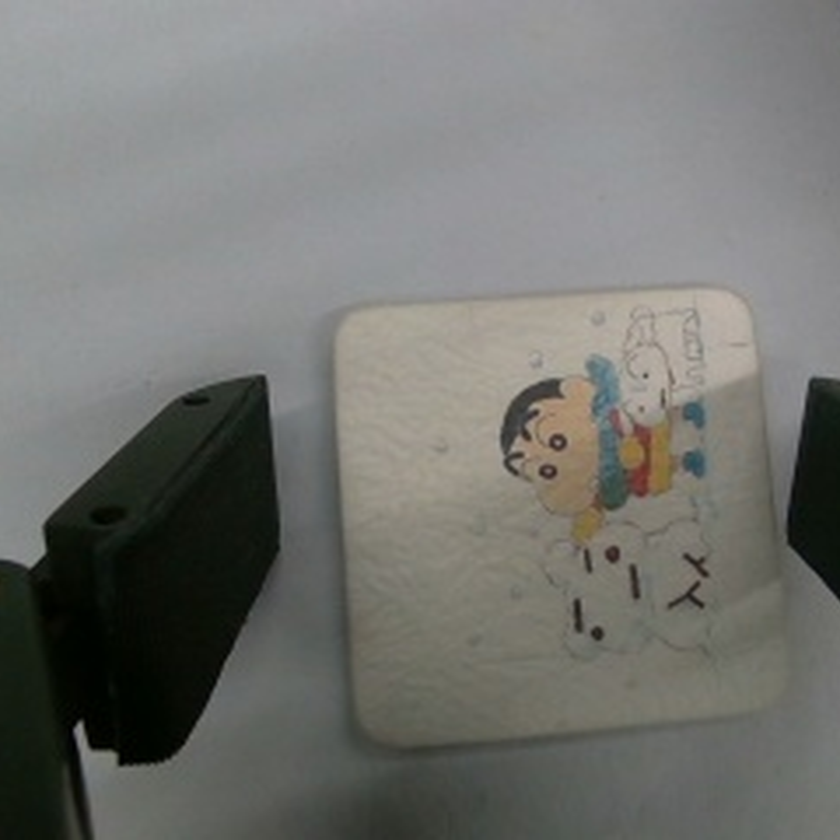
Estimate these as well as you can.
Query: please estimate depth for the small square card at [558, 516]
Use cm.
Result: 10.1 cm
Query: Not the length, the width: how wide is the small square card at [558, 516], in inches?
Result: 2.2 in
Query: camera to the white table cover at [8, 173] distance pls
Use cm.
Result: 10.4 cm
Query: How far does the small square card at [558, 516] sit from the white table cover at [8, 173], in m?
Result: 0.089 m
